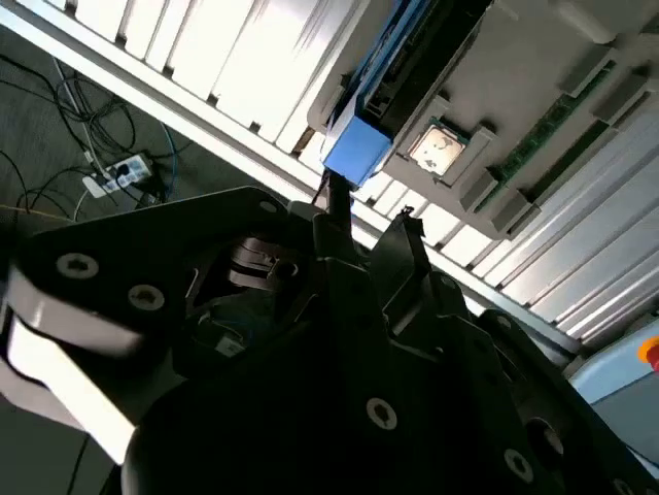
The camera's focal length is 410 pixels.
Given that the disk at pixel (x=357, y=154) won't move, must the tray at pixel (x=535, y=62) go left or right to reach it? Left.
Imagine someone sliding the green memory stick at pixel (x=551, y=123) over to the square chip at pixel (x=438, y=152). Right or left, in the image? Left.
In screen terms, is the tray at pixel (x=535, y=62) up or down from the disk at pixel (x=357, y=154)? Up.
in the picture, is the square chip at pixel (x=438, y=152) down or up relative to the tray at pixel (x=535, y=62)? Down.
